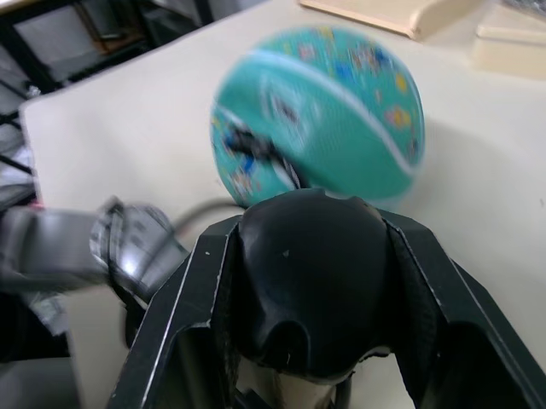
Between the surface at [36, 105] and the surface at [51, 269], the one more in the foreground is the surface at [51, 269].
Between the surface at [51, 269] and the surface at [36, 105], the distance is 582 millimetres.
Along the camera's viewing axis, the surface at [132, 287] is 238 millimetres out.
From where the picture was taken, the surface at [31, 377] is about 387 millimetres away.
The surface at [31, 377] lies at a distance from the surface at [284, 169] of about 402 millimetres.
The estimated depth of the surface at [333, 31] from the camera is 246 millimetres.
From the surface at [333, 31] to the surface at [132, 287] it is 238 millimetres.
Measured from the camera, the surface at [284, 169] is 238 millimetres away.
